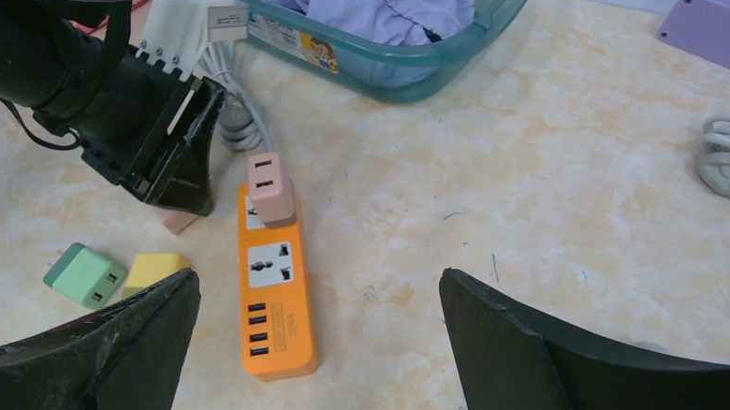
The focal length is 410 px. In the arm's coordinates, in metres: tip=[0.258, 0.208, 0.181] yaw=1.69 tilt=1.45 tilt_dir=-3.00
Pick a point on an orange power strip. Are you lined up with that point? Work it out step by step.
Orange power strip: pixel (279, 348)
Going straight down, the gripper lands at: (349, 376)
Offset right in the image ~ -0.045 m
Offset up in the image ~ 0.012 m
Image right, in the arm's axes = (cos(yaw), sin(yaw)) = (cos(1.69), sin(1.69)) = (-0.119, 0.993)
Image up, in the arm's axes = (-sin(yaw), cos(yaw)) = (-0.993, -0.119)
Move = offset right * image right + offset up * image up = -0.045 * (-0.119, 0.993) + 0.012 * (-0.993, -0.119) = (-0.007, -0.046) m
Goal = tip + move = (0.258, 0.208) + (-0.007, -0.046) = (0.251, 0.162) m
Length of the move = sqrt((-0.007)**2 + (-0.046)**2) = 0.047 m
Lined up (within 0.02 m)? 0.047 >= 0.02, so no
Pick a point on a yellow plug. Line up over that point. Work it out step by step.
Yellow plug: pixel (155, 265)
Going straight down, the gripper lands at: (349, 376)
Offset right in the image ~ -0.150 m
Offset up in the image ~ 0.080 m
Image right, in the arm's axes = (cos(yaw), sin(yaw)) = (cos(1.69), sin(1.69)) = (-0.119, 0.993)
Image up, in the arm's axes = (-sin(yaw), cos(yaw)) = (-0.993, -0.119)
Move = offset right * image right + offset up * image up = -0.150 * (-0.119, 0.993) + 0.080 * (-0.993, -0.119) = (-0.062, -0.158) m
Goal = tip + move = (0.258, 0.208) + (-0.062, -0.158) = (0.196, 0.050) m
Length of the move = sqrt((-0.062)**2 + (-0.158)**2) = 0.170 m
Lined up already (within 0.02 m)? 0.170 >= 0.02, so no
